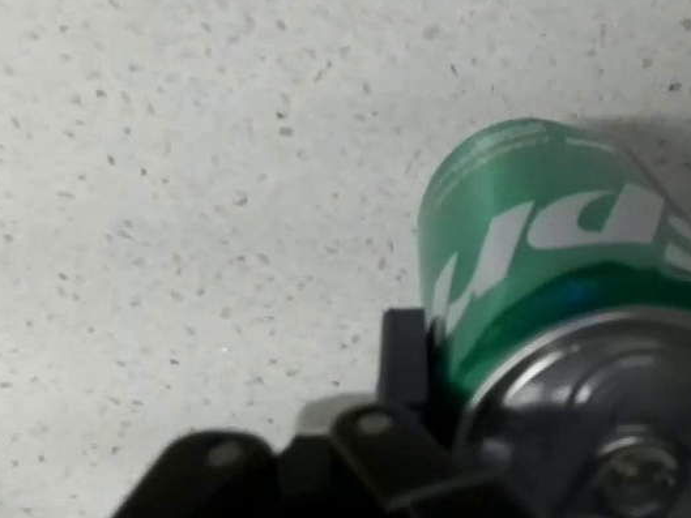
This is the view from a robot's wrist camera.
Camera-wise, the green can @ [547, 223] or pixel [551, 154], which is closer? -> green can @ [547, 223]
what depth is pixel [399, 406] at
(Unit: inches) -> 5.3
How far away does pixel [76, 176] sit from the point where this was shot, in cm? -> 26.7
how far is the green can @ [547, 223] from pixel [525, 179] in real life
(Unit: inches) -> 0.8
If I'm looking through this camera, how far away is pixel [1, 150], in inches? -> 10.5
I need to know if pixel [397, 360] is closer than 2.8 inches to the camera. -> no
